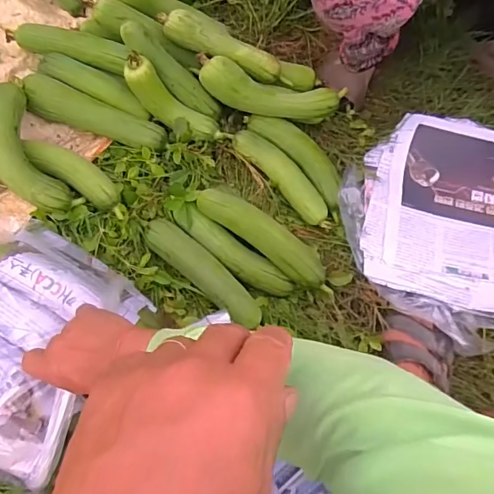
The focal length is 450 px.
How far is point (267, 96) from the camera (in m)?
0.76
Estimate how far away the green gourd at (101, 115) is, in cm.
78.7
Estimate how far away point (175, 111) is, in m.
0.75
